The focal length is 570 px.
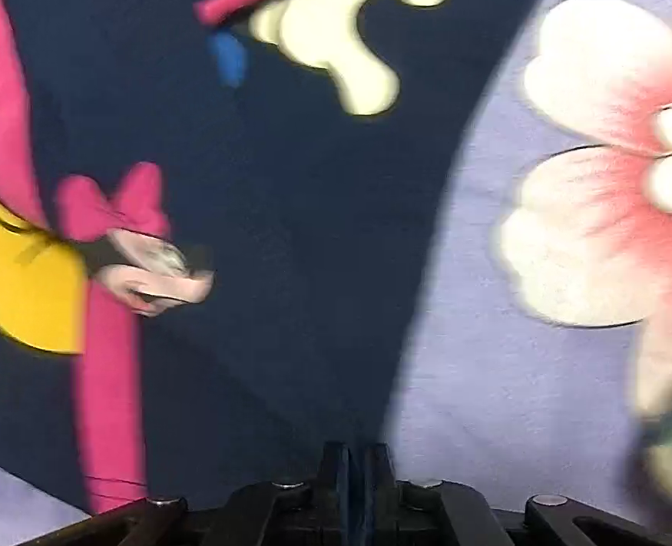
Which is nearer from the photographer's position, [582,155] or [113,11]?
[582,155]

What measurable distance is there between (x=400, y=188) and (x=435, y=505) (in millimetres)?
97

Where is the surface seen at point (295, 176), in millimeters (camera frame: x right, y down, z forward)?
(-12, -29, 173)

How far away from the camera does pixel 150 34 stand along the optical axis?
0.639ft

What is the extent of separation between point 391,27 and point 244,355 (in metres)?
0.11

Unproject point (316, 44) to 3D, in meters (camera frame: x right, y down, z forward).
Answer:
(-0.007, -0.075, 0.180)

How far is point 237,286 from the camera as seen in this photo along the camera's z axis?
170mm

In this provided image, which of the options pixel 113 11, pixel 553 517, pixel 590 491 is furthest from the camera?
pixel 113 11

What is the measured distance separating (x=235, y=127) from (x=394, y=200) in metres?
0.06

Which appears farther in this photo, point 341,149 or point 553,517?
point 341,149

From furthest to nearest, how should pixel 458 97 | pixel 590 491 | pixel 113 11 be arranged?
pixel 113 11 > pixel 458 97 > pixel 590 491

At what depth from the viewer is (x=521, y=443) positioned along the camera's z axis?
147mm

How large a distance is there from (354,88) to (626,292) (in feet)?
0.33

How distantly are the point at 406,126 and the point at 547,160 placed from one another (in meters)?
0.04

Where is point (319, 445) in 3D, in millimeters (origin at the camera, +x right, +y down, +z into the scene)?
(-5, 49, 158)

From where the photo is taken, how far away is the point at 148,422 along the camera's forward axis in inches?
6.80

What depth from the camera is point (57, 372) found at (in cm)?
18.4

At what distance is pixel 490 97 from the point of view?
16.5cm

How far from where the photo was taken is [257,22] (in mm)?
187

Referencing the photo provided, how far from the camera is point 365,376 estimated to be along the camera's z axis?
0.522 ft

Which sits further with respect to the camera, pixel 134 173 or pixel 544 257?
pixel 134 173

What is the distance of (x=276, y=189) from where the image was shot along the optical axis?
174 mm

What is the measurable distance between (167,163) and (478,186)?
0.327ft
